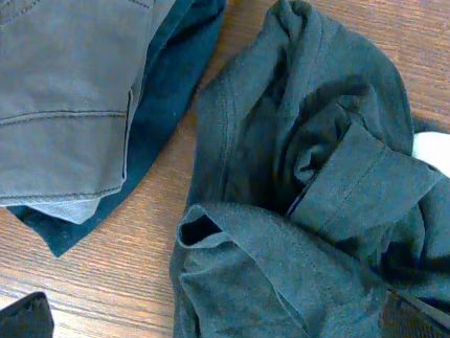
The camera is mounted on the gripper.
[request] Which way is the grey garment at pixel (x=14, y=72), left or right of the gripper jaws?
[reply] Left.
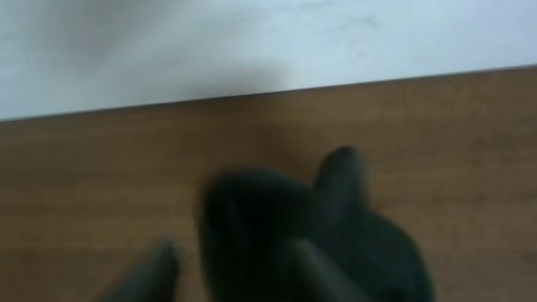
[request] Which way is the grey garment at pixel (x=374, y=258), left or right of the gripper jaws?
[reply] Right.
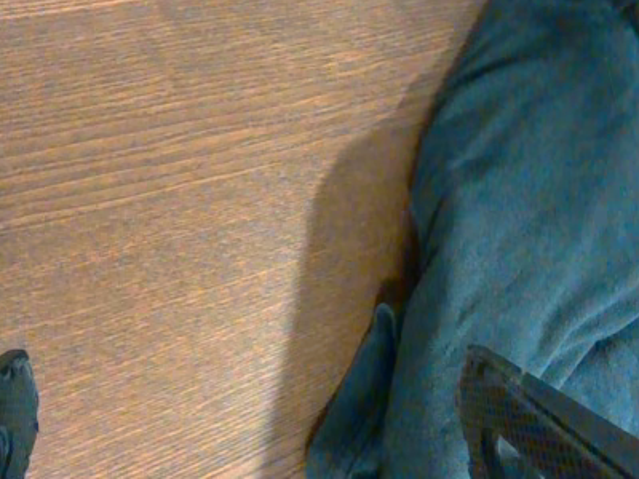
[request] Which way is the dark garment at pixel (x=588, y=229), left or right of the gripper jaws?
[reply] Right.
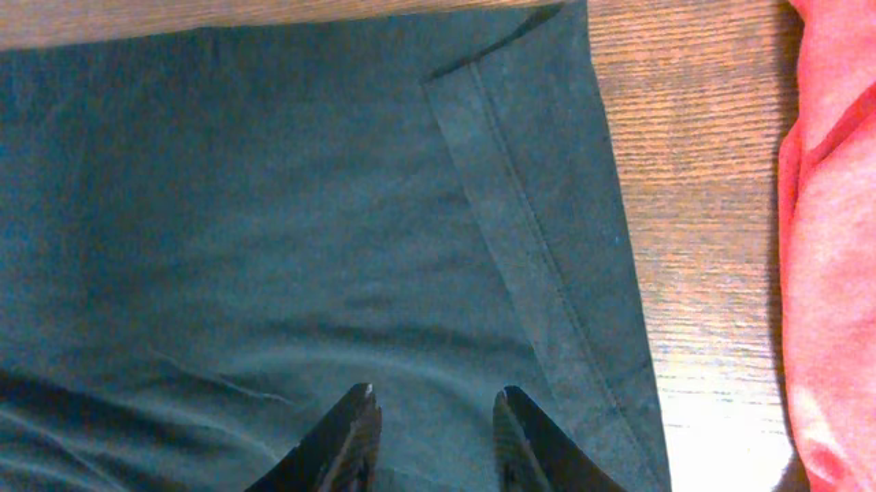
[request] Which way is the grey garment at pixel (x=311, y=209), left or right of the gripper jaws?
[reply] Left.
